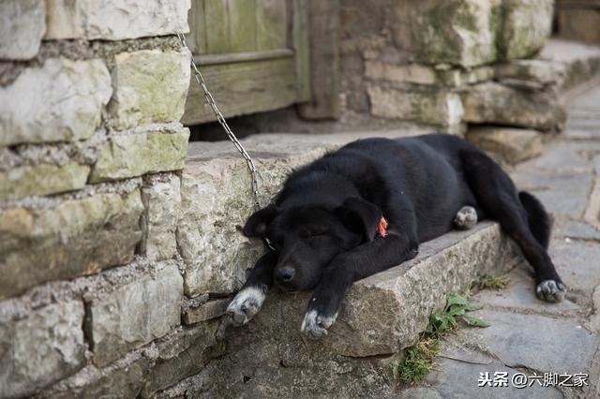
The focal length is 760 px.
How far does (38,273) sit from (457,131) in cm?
428

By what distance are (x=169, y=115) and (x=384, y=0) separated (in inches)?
133

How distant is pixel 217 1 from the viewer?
4758mm

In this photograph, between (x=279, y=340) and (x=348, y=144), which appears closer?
(x=279, y=340)

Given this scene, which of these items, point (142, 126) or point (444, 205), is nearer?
point (142, 126)

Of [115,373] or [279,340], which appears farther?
[279,340]

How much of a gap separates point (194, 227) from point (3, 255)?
99 centimetres

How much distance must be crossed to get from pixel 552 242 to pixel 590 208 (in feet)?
2.06

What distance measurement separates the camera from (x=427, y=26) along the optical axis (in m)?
5.84

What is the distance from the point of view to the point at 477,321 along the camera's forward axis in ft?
12.2

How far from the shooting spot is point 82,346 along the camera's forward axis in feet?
8.95

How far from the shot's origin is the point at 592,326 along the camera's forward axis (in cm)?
372

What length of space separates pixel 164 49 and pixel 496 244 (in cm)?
236

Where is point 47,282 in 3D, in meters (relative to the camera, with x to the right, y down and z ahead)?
(-0.85, 0.28, 2.57)

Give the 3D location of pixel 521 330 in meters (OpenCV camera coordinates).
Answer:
(1.08, 0.63, 3.70)

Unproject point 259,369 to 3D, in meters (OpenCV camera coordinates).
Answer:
(-0.19, 0.78, 3.50)

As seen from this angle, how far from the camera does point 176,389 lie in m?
3.34

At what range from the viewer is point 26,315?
247cm

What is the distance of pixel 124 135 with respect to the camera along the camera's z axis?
281cm

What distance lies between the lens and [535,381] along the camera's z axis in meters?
3.26

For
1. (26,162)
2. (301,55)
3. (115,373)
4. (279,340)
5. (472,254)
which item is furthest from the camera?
(301,55)

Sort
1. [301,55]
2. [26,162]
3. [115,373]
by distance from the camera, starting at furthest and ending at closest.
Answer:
[301,55]
[115,373]
[26,162]

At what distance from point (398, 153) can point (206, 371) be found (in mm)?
1566
